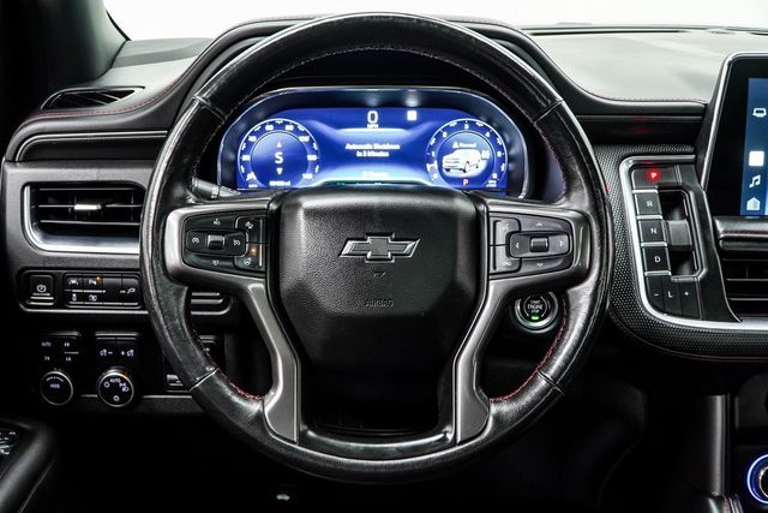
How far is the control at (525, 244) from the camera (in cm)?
74.6
